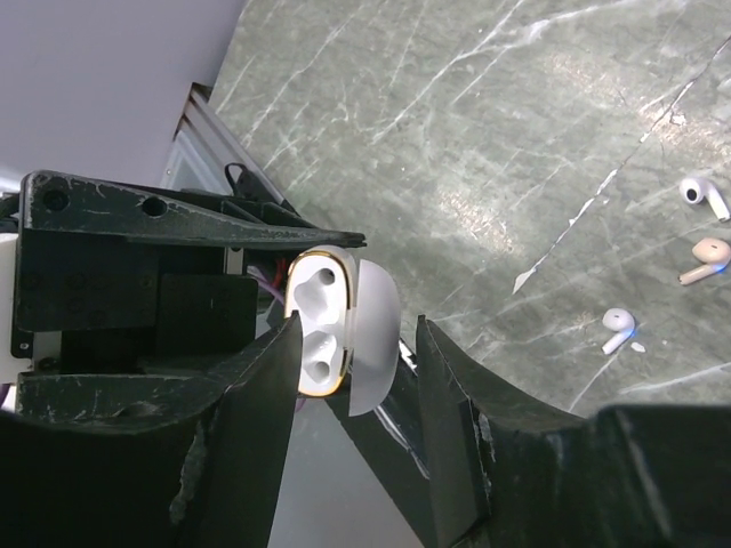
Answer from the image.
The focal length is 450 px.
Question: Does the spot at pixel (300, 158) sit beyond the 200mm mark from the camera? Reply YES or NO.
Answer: YES

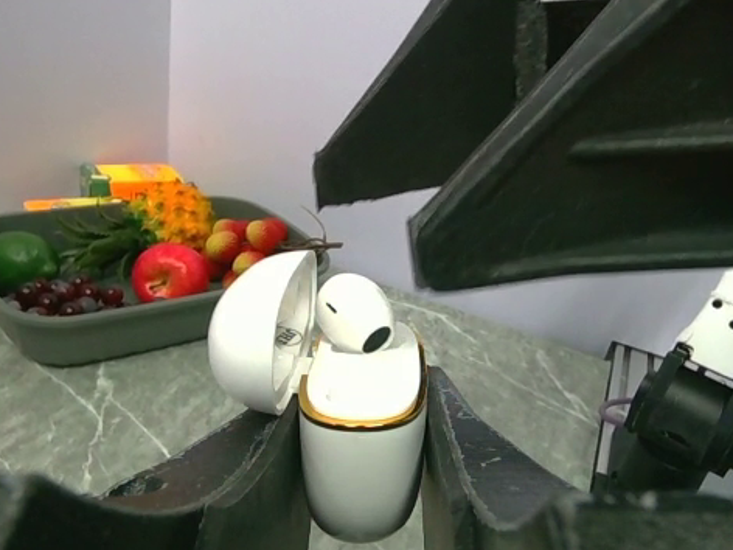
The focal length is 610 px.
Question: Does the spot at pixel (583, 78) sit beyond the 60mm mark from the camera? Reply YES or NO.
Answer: YES

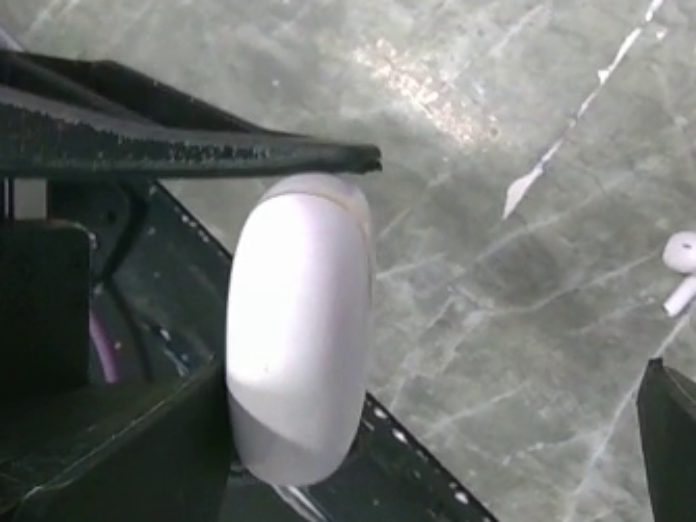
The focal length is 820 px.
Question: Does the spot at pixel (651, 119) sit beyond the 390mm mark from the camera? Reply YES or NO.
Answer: NO

